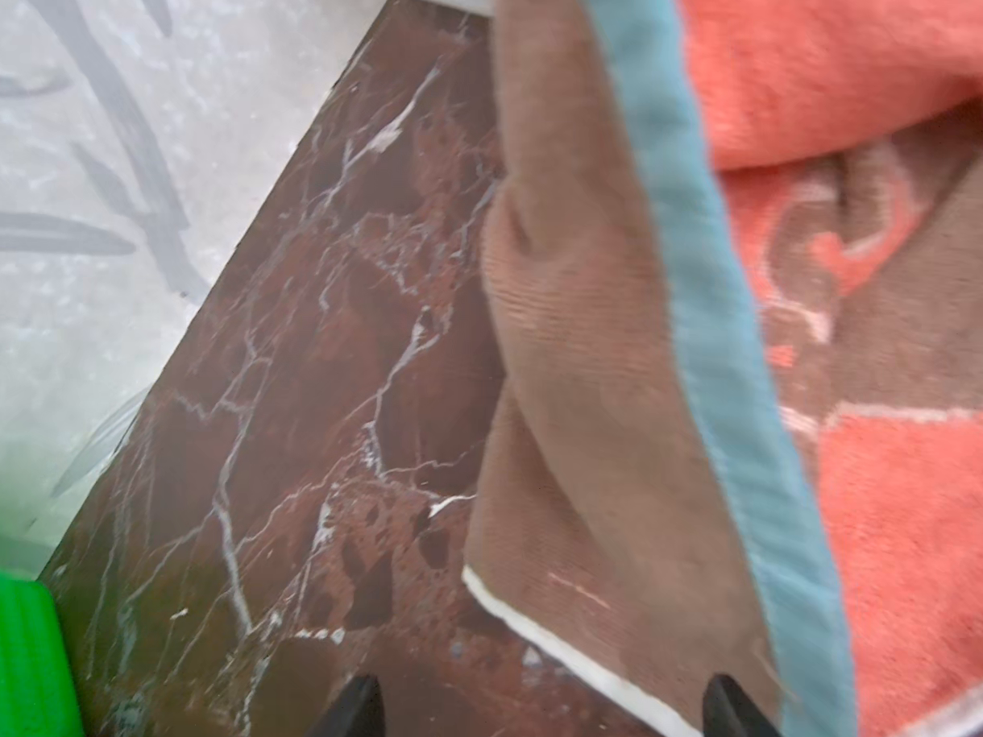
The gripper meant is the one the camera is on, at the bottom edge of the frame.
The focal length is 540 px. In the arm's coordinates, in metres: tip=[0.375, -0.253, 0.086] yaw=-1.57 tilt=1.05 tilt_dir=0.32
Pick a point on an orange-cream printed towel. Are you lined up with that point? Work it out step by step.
Orange-cream printed towel: at (904, 253)
Going straight down, the gripper lands at: (662, 710)
Offset right in the picture: about 0.084 m
Offset up in the picture: about 0.098 m
Picture right, in the arm's axes = (cos(yaw), sin(yaw)) = (cos(-1.57), sin(-1.57)) = (0.001, -1.000)
Picture up, in the arm's axes = (-sin(yaw), cos(yaw)) = (1.000, 0.001)
Move = offset right * picture right + offset up * picture up = 0.084 * (0.001, -1.000) + 0.098 * (1.000, 0.001) = (0.098, -0.084) m
New position = tip + move = (0.375, -0.253) + (0.098, -0.084) = (0.473, -0.337) m
Length of the move = sqrt(0.098^2 + (-0.084)^2) = 0.129 m
Lined up (within 0.02 m)? 0.129 >= 0.02, so no
